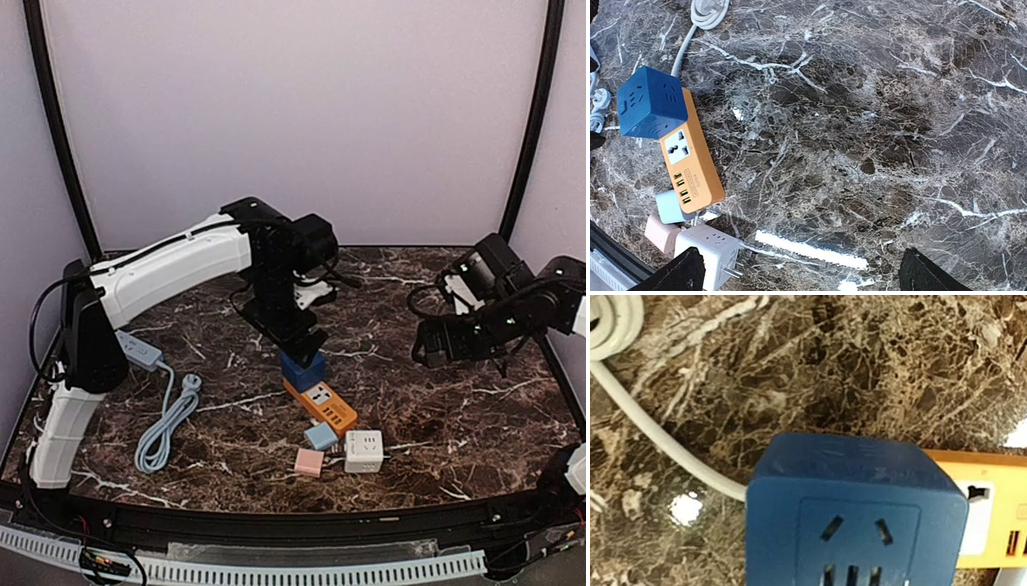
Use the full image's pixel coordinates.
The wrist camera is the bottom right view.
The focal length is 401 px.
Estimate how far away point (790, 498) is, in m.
0.100
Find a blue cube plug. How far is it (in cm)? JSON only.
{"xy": [850, 557], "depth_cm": 10.5}
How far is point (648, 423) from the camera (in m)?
0.175
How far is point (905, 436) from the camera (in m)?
0.187
